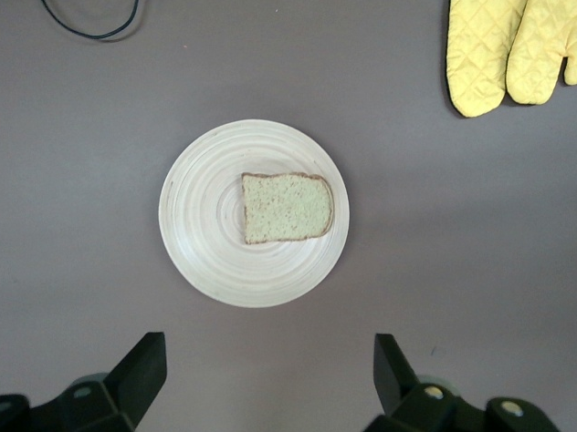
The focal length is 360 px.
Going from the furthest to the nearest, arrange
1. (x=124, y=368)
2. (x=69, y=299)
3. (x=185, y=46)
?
(x=69, y=299)
(x=185, y=46)
(x=124, y=368)

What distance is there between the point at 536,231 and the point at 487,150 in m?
0.175

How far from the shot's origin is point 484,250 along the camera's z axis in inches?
24.55

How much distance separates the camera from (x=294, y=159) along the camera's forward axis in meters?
0.583

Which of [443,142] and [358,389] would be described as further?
[358,389]

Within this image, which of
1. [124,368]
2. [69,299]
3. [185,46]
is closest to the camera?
[124,368]

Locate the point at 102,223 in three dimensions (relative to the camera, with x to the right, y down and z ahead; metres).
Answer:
(-0.314, 0.013, 0.599)

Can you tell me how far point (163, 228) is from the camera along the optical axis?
58.0cm

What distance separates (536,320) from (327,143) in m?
0.510

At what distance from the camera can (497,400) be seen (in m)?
0.099

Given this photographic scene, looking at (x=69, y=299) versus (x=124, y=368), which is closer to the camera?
(x=124, y=368)

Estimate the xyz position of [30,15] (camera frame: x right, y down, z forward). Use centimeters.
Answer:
(-39.8, -31.1, 55.3)

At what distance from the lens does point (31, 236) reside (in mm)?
597

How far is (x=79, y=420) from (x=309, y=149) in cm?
52.4

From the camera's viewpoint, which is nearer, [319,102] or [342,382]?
[319,102]

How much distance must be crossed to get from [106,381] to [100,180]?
549 mm

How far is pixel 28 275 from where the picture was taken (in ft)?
1.987

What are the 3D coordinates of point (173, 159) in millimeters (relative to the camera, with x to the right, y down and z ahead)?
(-191, -93, 591)

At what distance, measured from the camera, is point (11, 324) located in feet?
2.022

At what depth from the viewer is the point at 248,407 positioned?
651 mm

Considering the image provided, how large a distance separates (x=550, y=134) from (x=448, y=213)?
0.719 ft

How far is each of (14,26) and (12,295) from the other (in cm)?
43.8

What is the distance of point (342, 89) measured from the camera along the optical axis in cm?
58.2
